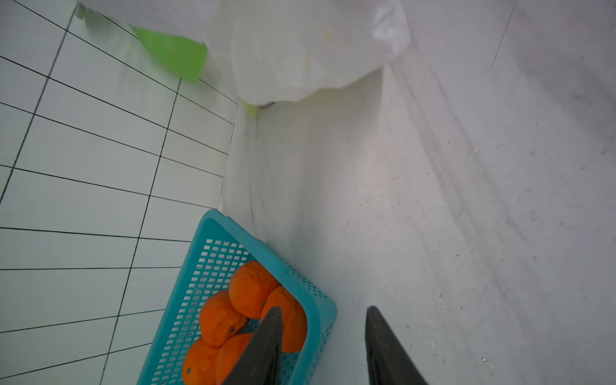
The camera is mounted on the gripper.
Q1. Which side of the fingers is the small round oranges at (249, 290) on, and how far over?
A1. left: 9.4 cm

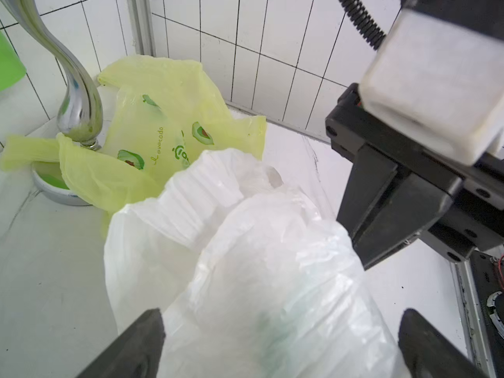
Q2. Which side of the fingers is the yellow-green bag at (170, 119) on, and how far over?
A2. left: 13.7 cm

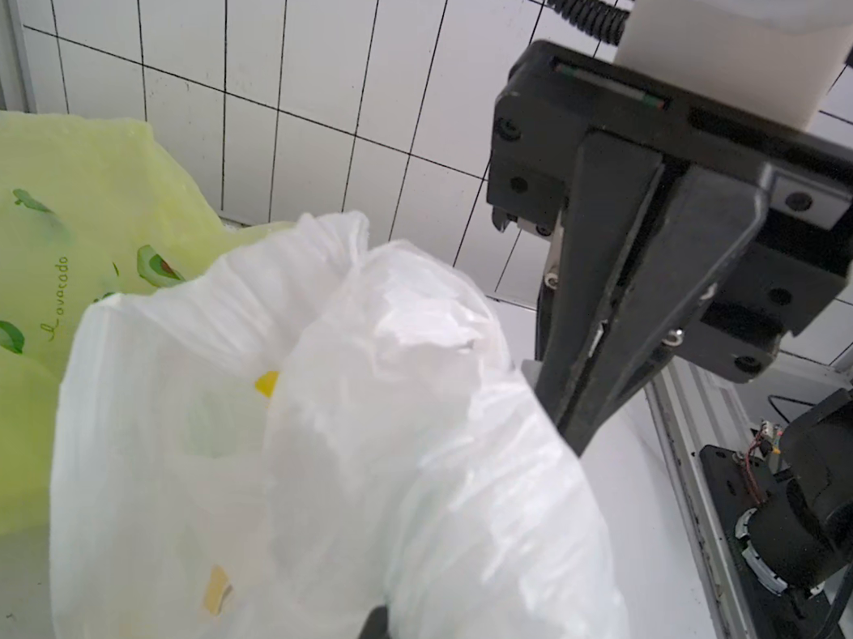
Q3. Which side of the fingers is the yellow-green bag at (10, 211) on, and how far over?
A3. left: 25.3 cm

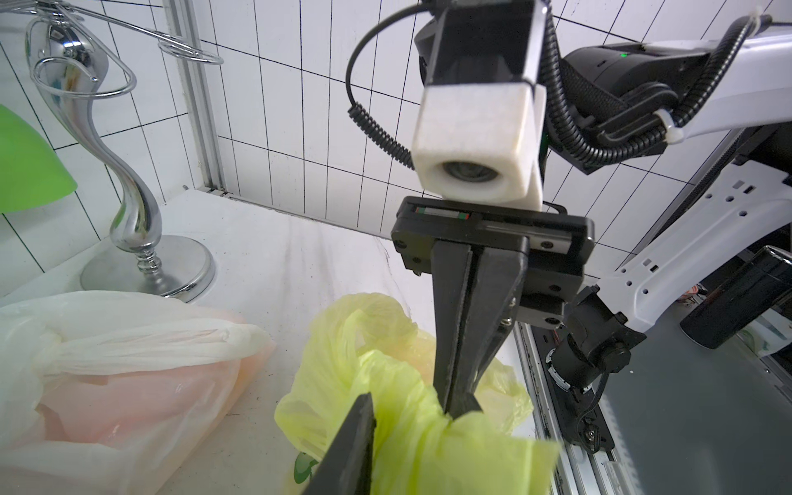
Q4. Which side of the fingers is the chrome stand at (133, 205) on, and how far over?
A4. left: 34.5 cm

